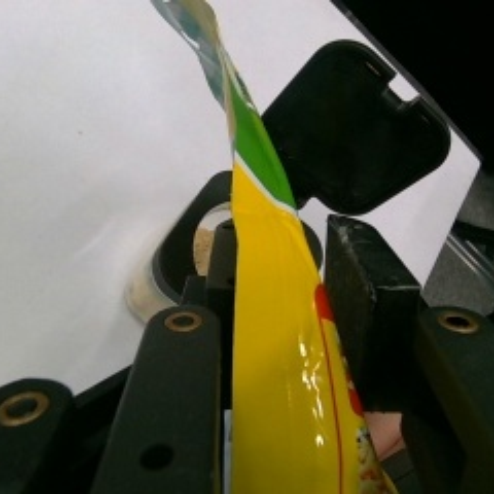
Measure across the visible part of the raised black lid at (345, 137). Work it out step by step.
True size: about 7.1 cm
Opposite edges: (288, 84), (401, 190)
Apparent size = sqrt((401 - 288)^2 + (190 - 84)^2) = 155 px
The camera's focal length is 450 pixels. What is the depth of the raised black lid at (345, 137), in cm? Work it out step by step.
Distance = focal length * true size / apparent size = 450 * 7.1 / 155 = 20.6 cm
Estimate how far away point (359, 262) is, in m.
0.088
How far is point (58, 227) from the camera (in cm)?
26.1
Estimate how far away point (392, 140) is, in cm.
19.6
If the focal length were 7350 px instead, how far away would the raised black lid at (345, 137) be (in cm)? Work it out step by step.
Distance = focal length * true size / apparent size = 7350 * 7.1 / 155 = 336.7 cm
